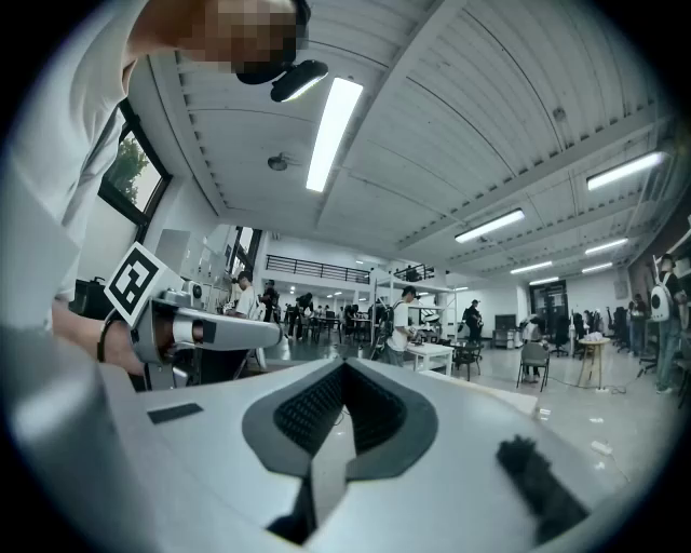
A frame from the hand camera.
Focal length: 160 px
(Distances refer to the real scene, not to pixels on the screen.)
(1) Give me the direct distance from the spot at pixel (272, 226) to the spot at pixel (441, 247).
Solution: It comes to 3.830 metres.
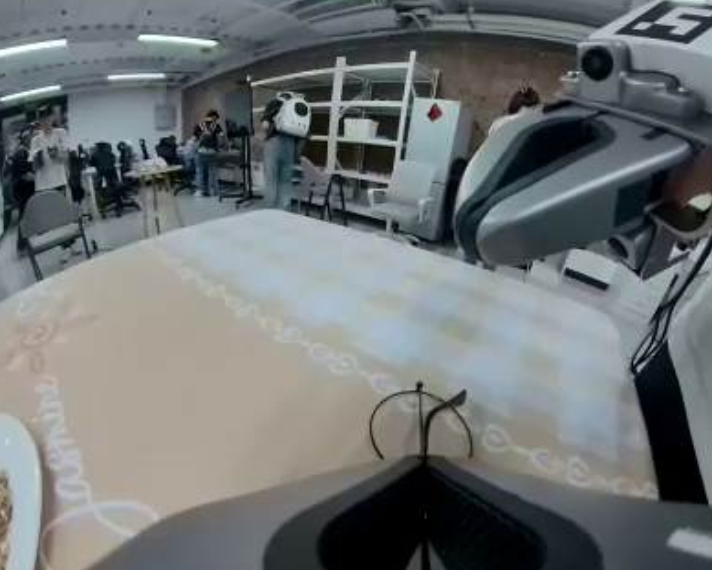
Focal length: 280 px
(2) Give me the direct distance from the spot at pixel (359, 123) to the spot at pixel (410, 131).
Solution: It comes to 0.693 metres.
